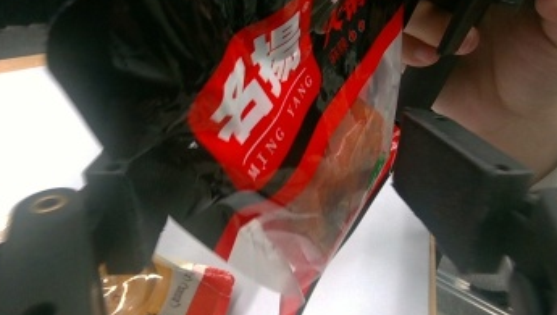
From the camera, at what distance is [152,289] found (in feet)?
0.680

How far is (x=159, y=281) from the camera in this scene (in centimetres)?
21.2

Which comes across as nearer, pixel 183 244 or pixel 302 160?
pixel 302 160

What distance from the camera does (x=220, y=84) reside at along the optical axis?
78 millimetres

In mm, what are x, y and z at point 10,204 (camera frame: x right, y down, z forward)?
(-196, 34, 248)

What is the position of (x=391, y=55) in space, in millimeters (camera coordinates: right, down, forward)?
(40, -36, 125)

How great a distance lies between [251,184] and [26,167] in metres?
0.277

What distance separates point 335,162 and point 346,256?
21.7cm

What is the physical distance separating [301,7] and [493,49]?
163 millimetres

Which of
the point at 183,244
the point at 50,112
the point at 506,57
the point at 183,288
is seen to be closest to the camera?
the point at 506,57

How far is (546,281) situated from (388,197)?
36.1 cm

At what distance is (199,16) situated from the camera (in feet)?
0.221

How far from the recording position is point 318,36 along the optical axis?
0.094 meters

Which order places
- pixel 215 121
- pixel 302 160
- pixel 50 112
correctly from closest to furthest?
pixel 215 121
pixel 302 160
pixel 50 112

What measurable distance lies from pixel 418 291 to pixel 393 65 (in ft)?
0.787

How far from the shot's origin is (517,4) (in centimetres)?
12.3

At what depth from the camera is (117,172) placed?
0.233 ft

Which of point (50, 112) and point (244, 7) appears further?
point (50, 112)

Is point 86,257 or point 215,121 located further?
point 215,121

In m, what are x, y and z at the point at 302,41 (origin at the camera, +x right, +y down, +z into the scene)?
(0.006, -0.030, 0.090)

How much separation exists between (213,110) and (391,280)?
27.4 cm

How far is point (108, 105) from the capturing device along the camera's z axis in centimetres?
6.6

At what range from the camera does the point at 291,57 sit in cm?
9.0
